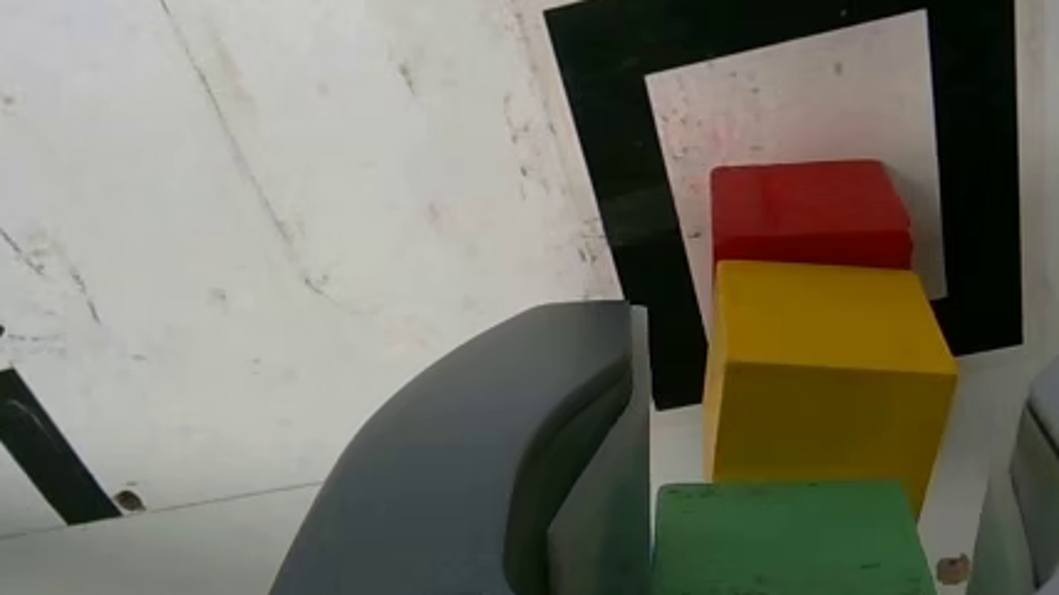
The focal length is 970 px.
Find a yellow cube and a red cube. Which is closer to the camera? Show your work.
Yellow cube: pixel (827, 380), depth ≈ 16.5 cm
Red cube: pixel (814, 216), depth ≈ 20.0 cm
Compare the depths: 16.5 < 20.0
Answer: yellow cube
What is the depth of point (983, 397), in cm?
25.9
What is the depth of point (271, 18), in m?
0.21
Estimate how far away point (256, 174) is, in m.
0.23
